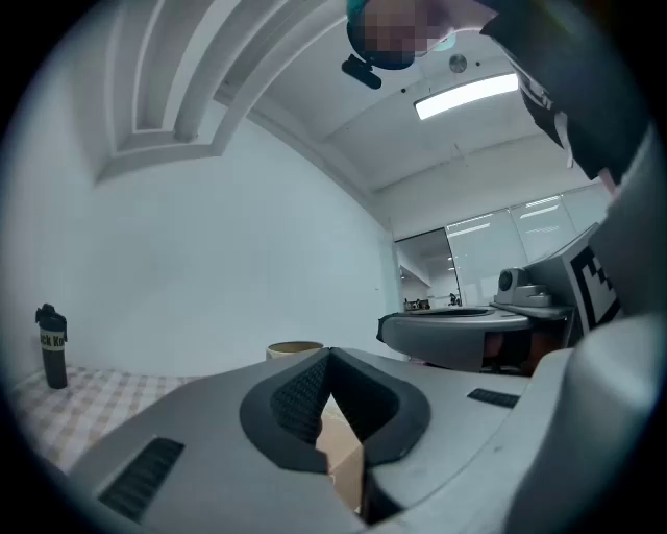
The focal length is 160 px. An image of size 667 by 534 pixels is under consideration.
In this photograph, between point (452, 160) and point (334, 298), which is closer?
point (334, 298)

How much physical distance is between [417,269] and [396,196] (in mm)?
1466

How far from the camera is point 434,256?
96.72 inches

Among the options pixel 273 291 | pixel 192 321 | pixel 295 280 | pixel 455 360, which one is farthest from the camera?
pixel 295 280

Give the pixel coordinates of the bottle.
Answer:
[51,345]

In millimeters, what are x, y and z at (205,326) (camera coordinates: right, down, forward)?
(-527, 248, 522)

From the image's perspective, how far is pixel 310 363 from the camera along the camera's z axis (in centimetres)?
8.5

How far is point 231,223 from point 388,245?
240.4 cm

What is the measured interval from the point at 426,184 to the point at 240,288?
10.618ft

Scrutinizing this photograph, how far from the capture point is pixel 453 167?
2.152 metres

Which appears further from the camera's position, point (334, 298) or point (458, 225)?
point (458, 225)

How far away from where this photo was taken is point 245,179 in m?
0.804

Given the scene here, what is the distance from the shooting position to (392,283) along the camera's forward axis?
2323 mm

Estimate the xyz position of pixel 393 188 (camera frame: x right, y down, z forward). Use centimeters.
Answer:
(120.3, -158.4, 284.5)

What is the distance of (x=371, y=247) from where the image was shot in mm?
2007

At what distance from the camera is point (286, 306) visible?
861mm

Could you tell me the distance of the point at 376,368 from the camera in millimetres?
75

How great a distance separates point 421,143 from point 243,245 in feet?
10.157
